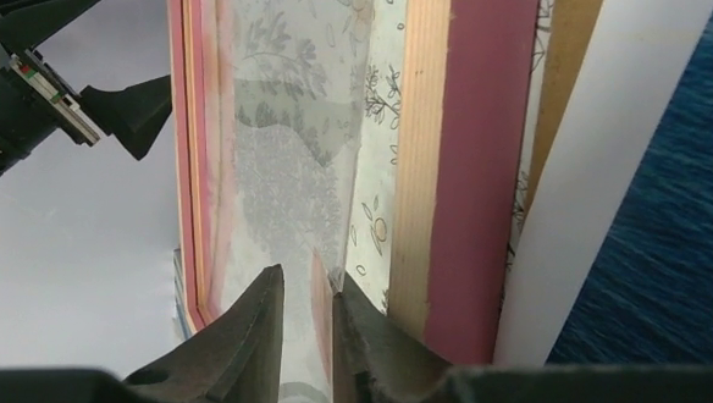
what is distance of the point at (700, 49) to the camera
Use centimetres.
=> 7.4 centimetres
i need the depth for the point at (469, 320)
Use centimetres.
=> 11.2 centimetres
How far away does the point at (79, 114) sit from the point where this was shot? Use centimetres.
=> 35.5 centimetres
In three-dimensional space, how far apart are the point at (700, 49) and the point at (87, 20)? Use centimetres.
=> 50.5 centimetres
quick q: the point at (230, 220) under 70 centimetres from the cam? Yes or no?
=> yes
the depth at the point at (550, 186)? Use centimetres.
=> 10.2 centimetres
